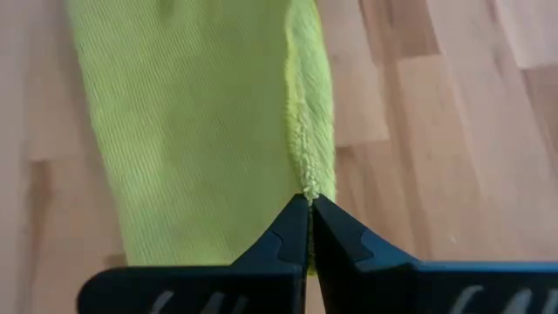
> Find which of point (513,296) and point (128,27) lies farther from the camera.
point (128,27)
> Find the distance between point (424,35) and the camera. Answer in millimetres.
approx. 182 millimetres
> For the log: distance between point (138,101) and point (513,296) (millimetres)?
approx. 190 millimetres
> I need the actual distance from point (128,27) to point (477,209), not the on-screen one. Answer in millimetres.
approx. 242 millimetres
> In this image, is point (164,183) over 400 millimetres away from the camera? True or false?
false
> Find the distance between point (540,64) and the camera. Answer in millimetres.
approx. 175 millimetres
